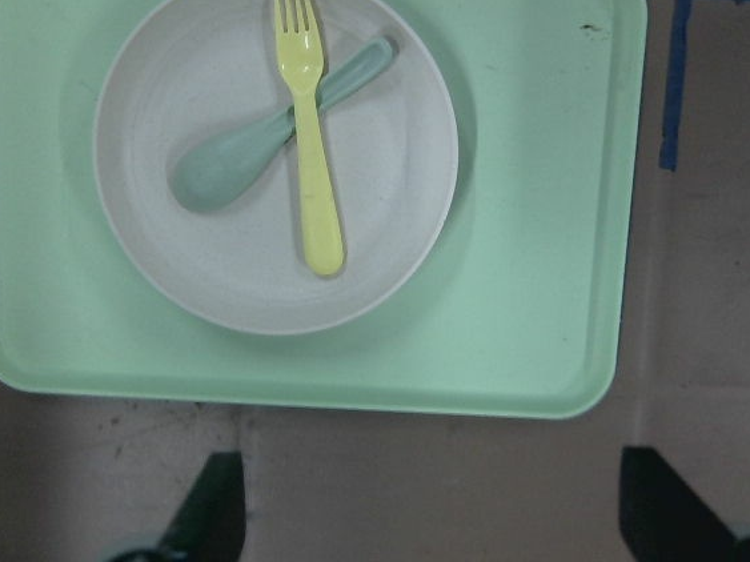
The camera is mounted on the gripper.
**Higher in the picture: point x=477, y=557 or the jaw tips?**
the jaw tips

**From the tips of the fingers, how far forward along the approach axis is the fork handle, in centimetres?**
20.0 centimetres

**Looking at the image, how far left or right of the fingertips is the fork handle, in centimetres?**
left by 4.9 centimetres

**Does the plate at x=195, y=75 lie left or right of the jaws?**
left

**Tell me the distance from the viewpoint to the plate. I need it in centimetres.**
35.2 centimetres

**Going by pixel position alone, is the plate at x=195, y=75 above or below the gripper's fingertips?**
above

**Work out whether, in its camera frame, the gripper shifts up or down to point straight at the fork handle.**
up

